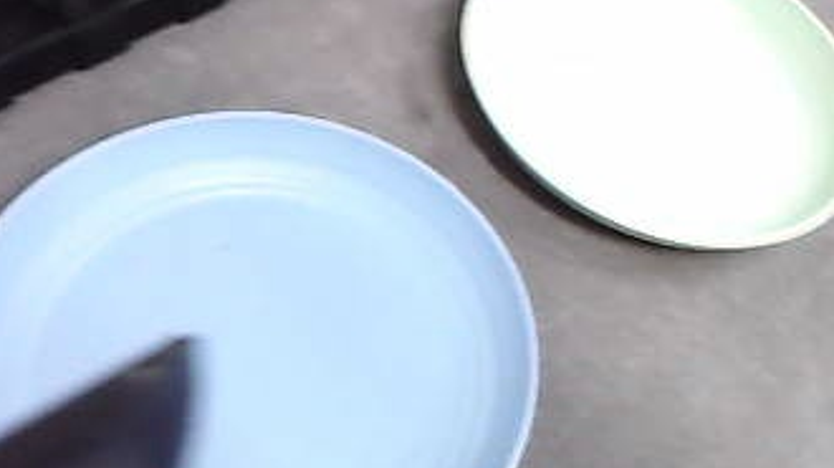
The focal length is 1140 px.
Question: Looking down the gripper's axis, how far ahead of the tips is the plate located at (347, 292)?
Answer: 28 cm

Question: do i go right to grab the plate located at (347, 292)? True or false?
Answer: false

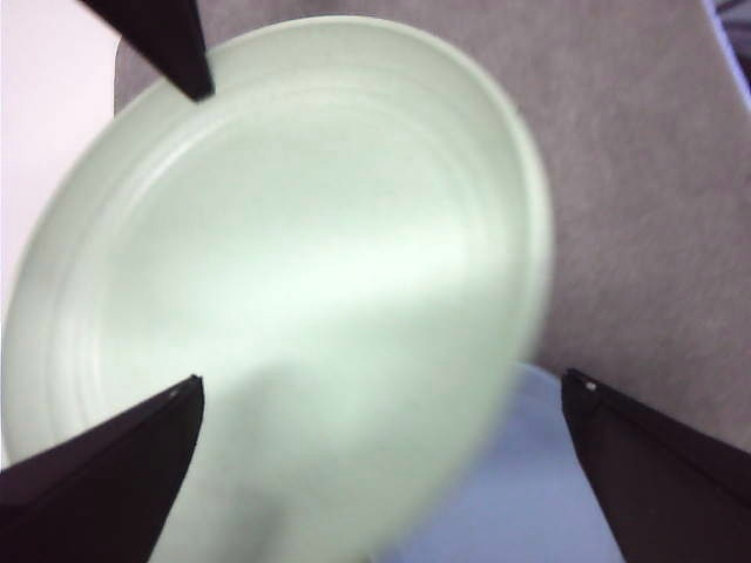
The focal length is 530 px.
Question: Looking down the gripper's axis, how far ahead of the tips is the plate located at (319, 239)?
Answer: 6 cm

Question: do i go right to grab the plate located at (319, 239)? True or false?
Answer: false

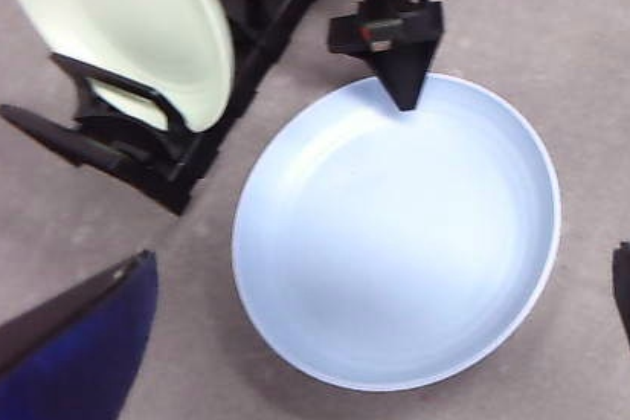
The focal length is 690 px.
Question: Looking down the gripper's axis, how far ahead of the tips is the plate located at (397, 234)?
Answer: 26 cm

